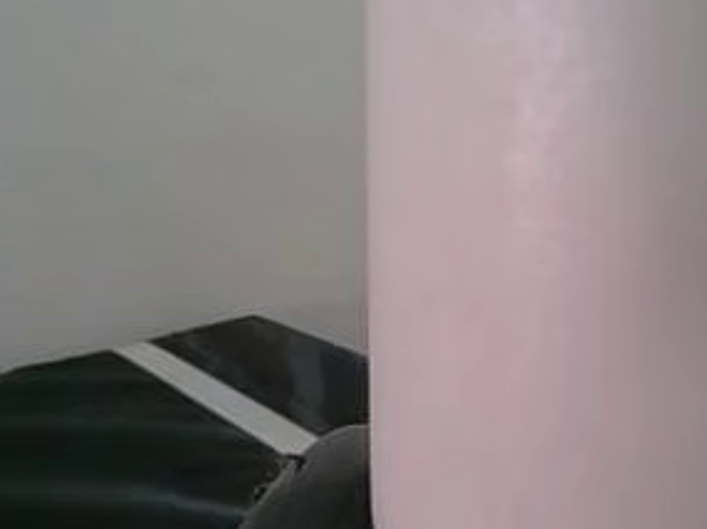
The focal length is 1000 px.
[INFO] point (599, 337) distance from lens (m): 0.056
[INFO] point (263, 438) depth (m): 0.529
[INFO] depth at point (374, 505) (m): 0.069
